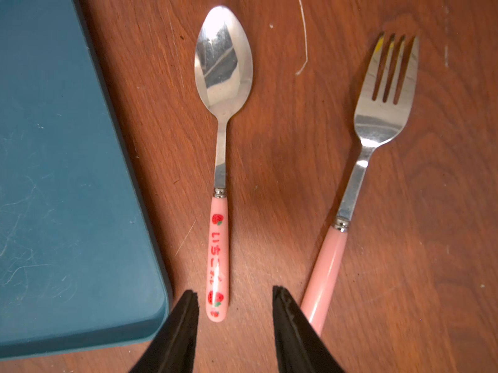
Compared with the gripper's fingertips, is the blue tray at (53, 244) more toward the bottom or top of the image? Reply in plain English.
The blue tray at (53, 244) is closer to the top edge than the gripper's fingertips.
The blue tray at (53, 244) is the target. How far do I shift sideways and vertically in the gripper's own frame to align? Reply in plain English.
Aligning the claw with the blue tray at (53, 244) in the gripper's frame takes 0.150 metres left and 0.028 metres down.
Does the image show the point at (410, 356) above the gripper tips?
No.
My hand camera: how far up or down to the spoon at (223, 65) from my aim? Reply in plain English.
Seen from the wrist camera, the spoon at (223, 65) sits off the gripper axis vertically, at 0.090 metres up.
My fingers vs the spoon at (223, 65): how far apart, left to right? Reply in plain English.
The off-center distance of the spoon at (223, 65) from the gripper centerline is 0.009 metres left.
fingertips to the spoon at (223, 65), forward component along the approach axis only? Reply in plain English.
To be level with the spoon at (223, 65), the gripper must still advance 0.067 metres.
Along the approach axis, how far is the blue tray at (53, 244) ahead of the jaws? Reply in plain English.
Projected onto the approach axis, the distance from the fingertips to the blue tray comes to 0.066 metres.
